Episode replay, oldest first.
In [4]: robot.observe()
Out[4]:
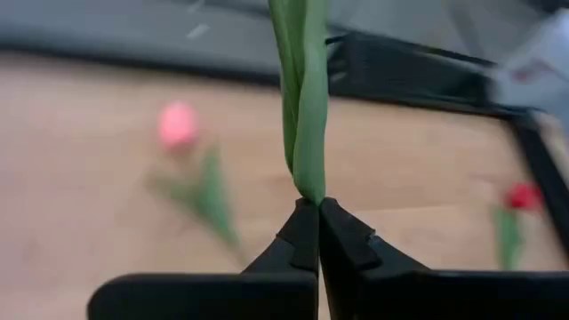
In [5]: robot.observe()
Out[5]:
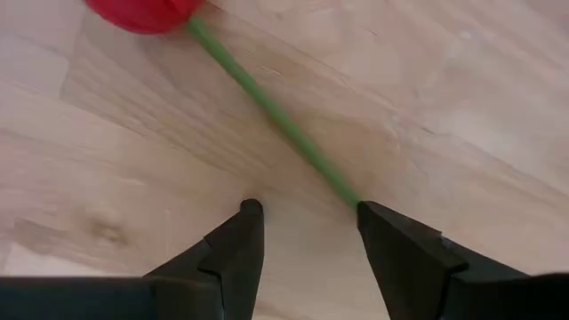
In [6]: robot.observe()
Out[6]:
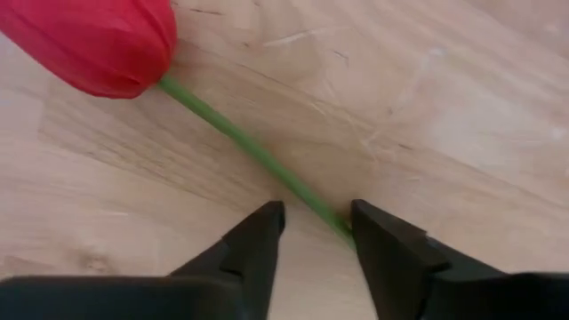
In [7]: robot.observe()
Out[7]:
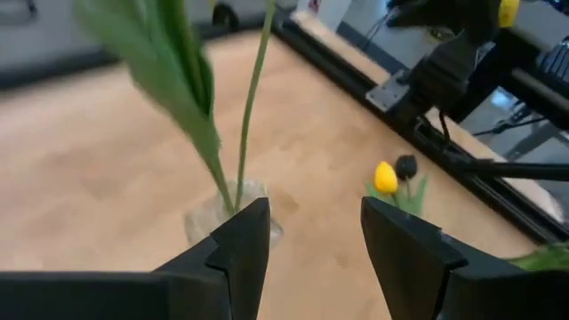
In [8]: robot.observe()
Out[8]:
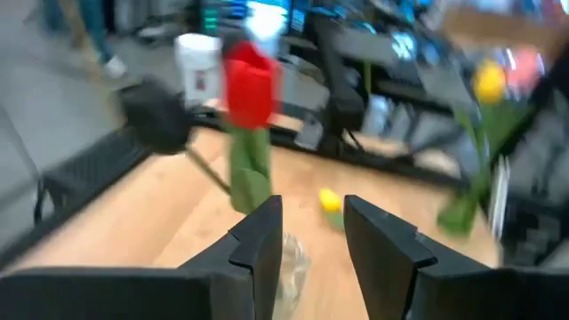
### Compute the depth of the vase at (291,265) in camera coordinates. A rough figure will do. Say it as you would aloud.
thirty-one centimetres

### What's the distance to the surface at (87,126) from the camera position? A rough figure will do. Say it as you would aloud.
two hundred twenty-six centimetres

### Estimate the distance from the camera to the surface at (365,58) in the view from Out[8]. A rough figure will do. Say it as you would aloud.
one hundred eight centimetres

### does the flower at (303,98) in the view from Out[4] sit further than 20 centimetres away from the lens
no

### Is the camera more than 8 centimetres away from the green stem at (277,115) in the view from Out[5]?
yes

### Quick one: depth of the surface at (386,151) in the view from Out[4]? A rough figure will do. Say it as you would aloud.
forty-two centimetres

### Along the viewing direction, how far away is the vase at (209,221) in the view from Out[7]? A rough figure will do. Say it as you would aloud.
twenty-five centimetres

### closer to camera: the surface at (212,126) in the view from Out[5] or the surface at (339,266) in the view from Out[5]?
the surface at (212,126) in the view from Out[5]

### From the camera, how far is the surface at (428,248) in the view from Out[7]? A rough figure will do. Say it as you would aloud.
seven centimetres

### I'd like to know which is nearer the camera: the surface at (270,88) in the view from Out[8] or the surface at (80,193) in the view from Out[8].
the surface at (270,88) in the view from Out[8]

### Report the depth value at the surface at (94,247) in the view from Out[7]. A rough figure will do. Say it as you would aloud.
twenty-nine centimetres

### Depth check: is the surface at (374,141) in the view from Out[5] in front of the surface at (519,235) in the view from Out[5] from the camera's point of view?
yes

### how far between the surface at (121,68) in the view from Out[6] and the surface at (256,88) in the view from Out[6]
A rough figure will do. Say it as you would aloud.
four centimetres

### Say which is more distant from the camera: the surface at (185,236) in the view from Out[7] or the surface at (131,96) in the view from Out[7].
the surface at (131,96) in the view from Out[7]

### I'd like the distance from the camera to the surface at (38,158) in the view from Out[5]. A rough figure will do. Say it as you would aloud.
eleven centimetres

